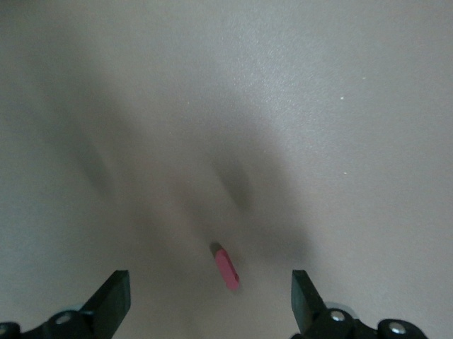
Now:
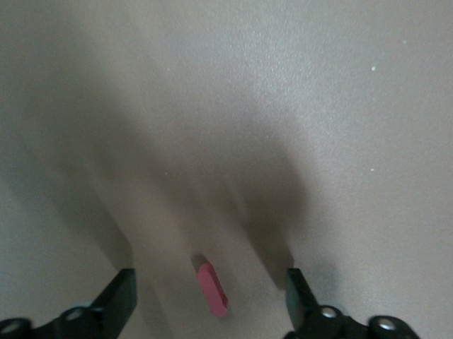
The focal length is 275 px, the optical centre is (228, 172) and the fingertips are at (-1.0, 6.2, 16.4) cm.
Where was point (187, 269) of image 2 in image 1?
[205, 254]
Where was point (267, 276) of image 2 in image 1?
[269, 257]
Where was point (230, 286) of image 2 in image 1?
[241, 266]
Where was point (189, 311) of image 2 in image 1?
[209, 288]
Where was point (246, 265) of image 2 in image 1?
[252, 249]
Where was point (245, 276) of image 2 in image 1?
[252, 258]
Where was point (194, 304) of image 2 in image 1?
[212, 281]
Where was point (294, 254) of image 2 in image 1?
[289, 240]
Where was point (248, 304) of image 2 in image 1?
[255, 279]
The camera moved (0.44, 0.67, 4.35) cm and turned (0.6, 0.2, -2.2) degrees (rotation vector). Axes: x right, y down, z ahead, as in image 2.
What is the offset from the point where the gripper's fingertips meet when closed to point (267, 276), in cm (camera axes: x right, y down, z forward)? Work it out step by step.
Same point in image 1: (269, 257)
Lens distortion: small
Without the rotation = (269, 257) rotated by (-0.6, -0.2, 2.2) degrees = (265, 262)
Disparity in y = 262 − 276 = -14 px
Pixels from centre = 262 − 172 = 90 px
Depth = (focal length × move down − pixels from centre × move ahead) / disparity = (275 × 0.67 − 90 × 4.35) / (-14) = (184.25 − 391.5) / (-14) = -207.25 / (-14) = 14.8 cm
Right of the camera = (x − centre x) × depth / focal length = (267 − 228) × 14.8 / 275 = 2.1 cm
Down from the camera = (y − centre y) × depth / focal length = (276 − 172) × 14.8 / 275 = 5.6 cm
From the fingertips = (right, down, depth) − fingertips = (2.1, 5.6, 14.8) − (-1.0, 6.2, 16.4) = (3.1, -0.6, -1.6) cm
Would closing now pinch that exact spot? maybe
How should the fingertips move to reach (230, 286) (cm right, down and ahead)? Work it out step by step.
Same point in image 1: (241, 266)
Lens distortion: small
Without the rotation = (241, 266) rotated by (-0.6, -0.2, 2.2) degrees = (236, 270)
Disparity in y = 270 − 286 = -16 px
Pixels from centre = 270 − 172 = 98 px
Depth = (focal length × move down − pixels from centre × move ahead) / disparity = (275 × 0.67 − 98 × 4.35) / (-16) = (184.25 − 426.3) / (-16) = -242.05 / (-16) = 15.1 cm
Right of the camera = (x − centre x) × depth / focal length = (230 − 228) × 15.1 / 275 = 0.1 cm
Down from the camera = (y − centre y) × depth / focal length = (286 − 172) × 15.1 / 275 = 6.3 cm
From the fingertips = (right, down, depth) − fingertips = (0.1, 6.3, 15.1) − (-1.0, 6.2, 16.4) = (1.1, 0.1, -1.3) cm
Would closing now pinch that exact spot? yes
